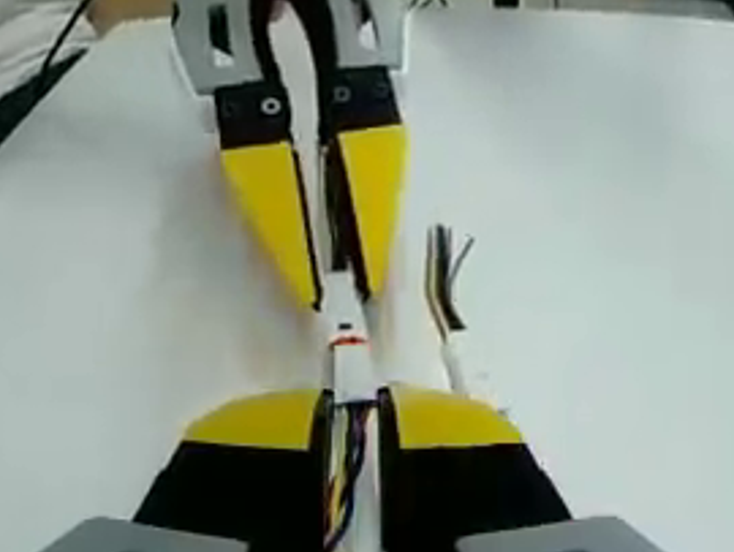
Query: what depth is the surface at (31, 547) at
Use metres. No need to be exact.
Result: The surface at (31, 547) sits 0.12 meters from the camera.
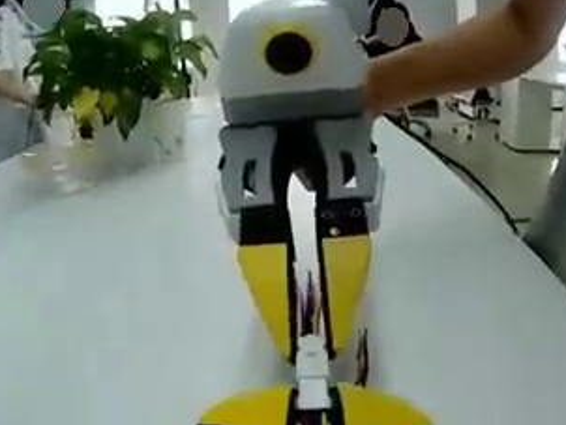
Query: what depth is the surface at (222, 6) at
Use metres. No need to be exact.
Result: The surface at (222, 6) sits 4.87 meters from the camera.
